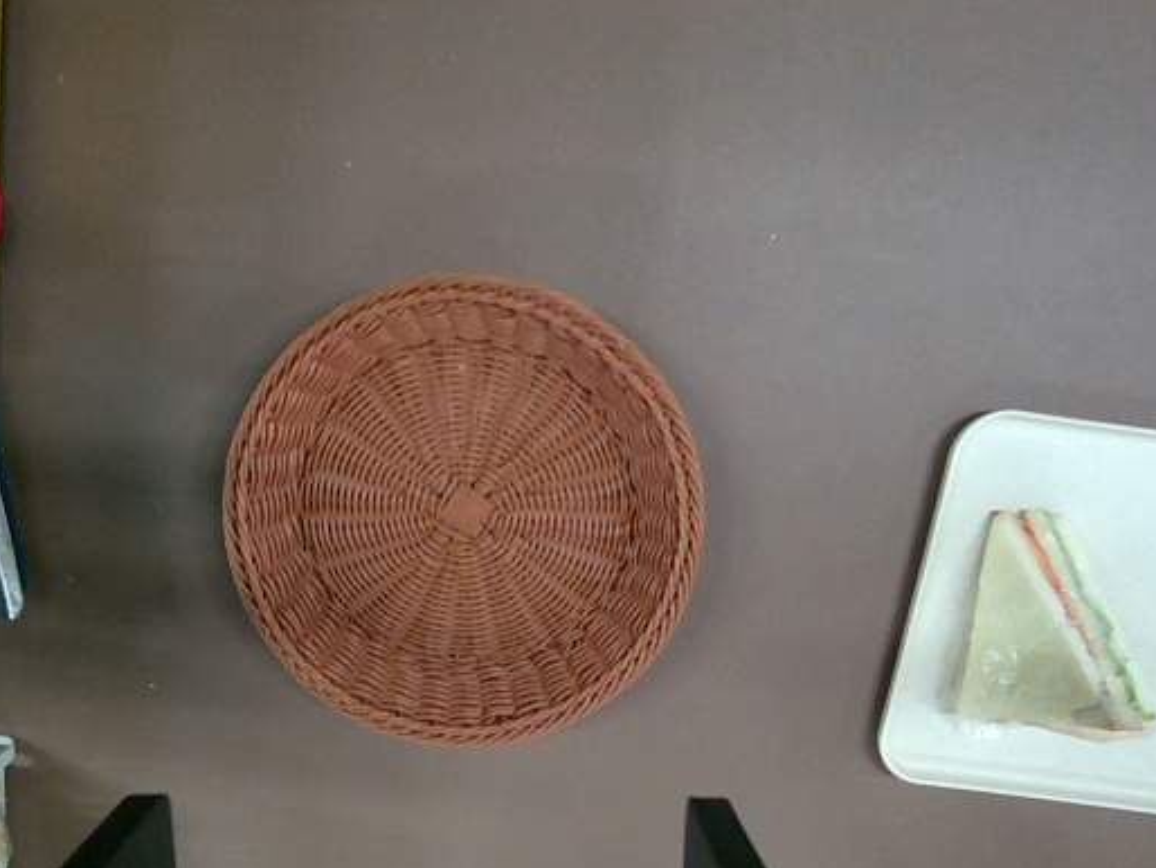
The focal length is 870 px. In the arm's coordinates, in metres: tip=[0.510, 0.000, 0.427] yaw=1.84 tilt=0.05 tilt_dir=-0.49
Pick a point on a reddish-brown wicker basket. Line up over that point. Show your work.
Reddish-brown wicker basket: at (464, 511)
Spot straight below the gripper: (498, 485)
Gap right in the image ≈ -0.022 m
Gap up in the image ≈ -0.017 m
Image right, in the arm's axes = (cos(yaw), sin(yaw)) = (cos(1.84), sin(1.84)) = (-0.266, 0.964)
Image up, in the arm's axes = (-sin(yaw), cos(yaw)) = (-0.964, -0.266)
Move = gap right × image right + gap up × image up = -0.022 × (-0.266, 0.964) + (-0.017) × (-0.964, -0.266) = (0.022, -0.017) m
New position = tip + move = (0.510, 0.000) + (0.022, -0.017) = (0.532, -0.017) m
Distance to move = √(0.022² + (-0.017)²) = 0.028 m
Lined up before the move (within 0.02 m)? 0.028 ≥ 0.02, so no
